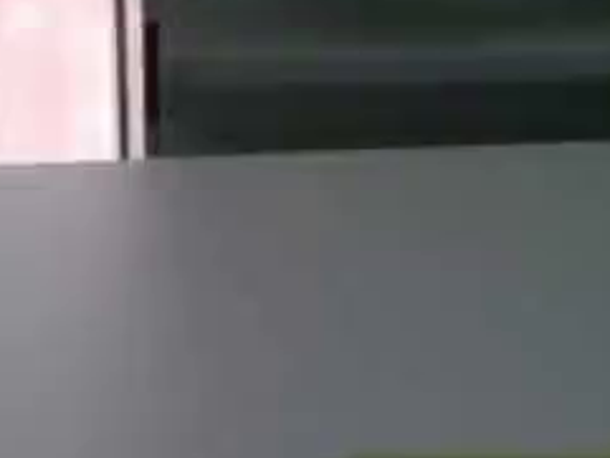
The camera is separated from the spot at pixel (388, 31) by 113.2 centimeters.
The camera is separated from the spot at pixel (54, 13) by 148.3 centimeters.
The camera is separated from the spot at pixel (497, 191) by 47.4 centimeters.
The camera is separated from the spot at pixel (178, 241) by 38.8 centimeters.
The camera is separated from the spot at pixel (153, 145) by 91.9 centimeters.
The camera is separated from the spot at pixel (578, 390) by 30.2 centimeters.
